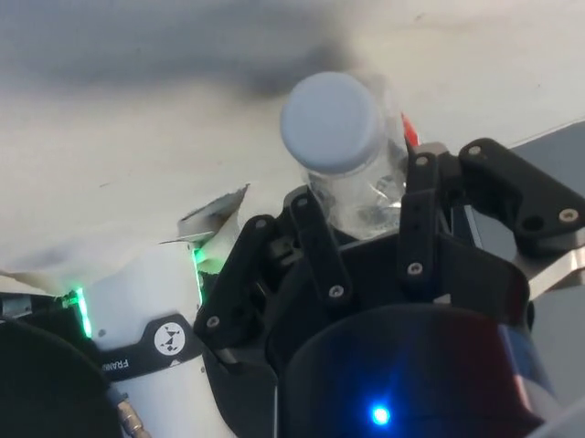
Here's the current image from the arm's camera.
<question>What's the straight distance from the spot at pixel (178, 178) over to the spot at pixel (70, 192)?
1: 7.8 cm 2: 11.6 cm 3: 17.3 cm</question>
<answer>1</answer>
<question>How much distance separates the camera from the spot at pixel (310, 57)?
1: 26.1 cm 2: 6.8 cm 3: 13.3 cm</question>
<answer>1</answer>
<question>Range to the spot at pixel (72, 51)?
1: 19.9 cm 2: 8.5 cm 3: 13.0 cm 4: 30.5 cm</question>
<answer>1</answer>
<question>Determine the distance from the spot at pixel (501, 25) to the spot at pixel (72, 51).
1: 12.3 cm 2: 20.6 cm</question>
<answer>2</answer>
